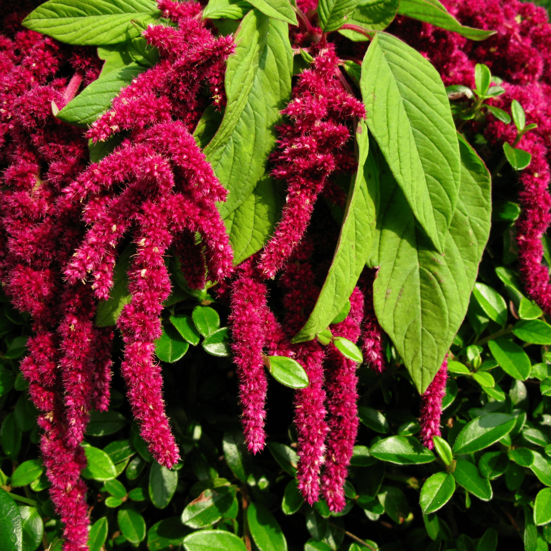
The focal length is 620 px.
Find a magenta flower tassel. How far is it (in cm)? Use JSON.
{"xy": [311, 151], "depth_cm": 36.4}
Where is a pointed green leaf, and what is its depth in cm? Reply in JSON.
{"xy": [428, 274], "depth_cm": 40.6}
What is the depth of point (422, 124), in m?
0.395
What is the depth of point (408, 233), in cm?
41.2
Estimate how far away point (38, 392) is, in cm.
39.9
